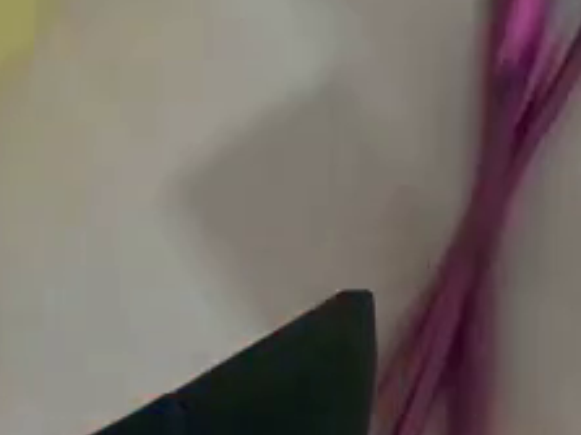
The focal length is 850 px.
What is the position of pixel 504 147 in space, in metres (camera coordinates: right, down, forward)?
(0.044, -0.015, 0.171)

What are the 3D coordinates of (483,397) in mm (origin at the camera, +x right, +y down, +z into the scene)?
(39, 37, 171)

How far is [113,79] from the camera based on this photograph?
7.96 inches

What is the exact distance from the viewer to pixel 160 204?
197 millimetres

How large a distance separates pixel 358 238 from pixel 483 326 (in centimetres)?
3.3

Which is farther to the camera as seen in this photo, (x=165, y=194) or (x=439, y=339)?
(x=165, y=194)

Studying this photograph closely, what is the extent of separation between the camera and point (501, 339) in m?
0.172

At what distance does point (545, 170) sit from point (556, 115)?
0.038ft

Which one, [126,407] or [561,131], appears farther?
[126,407]

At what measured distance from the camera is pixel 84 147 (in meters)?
0.203

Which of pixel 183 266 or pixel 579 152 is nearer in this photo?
pixel 579 152

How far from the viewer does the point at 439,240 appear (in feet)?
0.582

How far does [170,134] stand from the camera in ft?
0.647

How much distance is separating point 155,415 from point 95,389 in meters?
0.126

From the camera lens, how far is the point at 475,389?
0.171 m

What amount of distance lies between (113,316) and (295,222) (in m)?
0.045

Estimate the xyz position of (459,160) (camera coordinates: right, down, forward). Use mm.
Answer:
(36, -12, 177)

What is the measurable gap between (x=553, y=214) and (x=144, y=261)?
0.292 ft

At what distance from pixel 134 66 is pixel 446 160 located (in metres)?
0.073

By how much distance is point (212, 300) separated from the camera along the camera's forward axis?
19.2 centimetres

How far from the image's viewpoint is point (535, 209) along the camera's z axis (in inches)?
6.73
